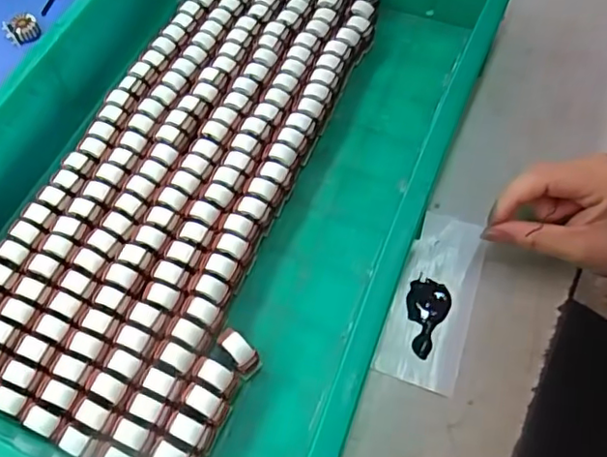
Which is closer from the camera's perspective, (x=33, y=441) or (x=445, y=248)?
(x=33, y=441)

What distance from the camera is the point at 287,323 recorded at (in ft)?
1.21

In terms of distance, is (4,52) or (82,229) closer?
(82,229)

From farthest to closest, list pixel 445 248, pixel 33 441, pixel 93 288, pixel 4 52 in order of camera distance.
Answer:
pixel 4 52 → pixel 445 248 → pixel 93 288 → pixel 33 441

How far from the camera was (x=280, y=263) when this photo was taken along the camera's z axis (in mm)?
386

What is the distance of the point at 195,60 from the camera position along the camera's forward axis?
43.7 cm

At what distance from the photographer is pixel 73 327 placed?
34.4cm

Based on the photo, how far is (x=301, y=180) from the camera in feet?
1.35

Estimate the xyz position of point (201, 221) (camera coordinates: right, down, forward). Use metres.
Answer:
(-0.068, -0.006, 0.373)

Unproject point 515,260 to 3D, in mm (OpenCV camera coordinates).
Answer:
(136, 19, 389)

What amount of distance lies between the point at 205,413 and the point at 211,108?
0.21 m

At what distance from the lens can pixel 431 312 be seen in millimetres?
374

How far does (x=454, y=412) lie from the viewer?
13.69 inches

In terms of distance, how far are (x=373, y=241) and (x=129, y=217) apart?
0.16 metres

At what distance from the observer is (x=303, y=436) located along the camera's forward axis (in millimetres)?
342

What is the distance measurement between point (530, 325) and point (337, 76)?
8.44 inches

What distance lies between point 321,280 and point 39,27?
0.34 metres

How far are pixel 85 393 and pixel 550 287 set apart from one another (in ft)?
0.95

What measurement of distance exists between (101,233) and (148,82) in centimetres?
13.0

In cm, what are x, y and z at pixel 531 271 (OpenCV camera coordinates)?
(14.5, 2.6, 38.6)

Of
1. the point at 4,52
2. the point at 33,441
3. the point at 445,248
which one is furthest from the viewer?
the point at 4,52

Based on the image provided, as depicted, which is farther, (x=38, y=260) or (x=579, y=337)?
(x=579, y=337)

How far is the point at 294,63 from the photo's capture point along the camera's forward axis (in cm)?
42.8
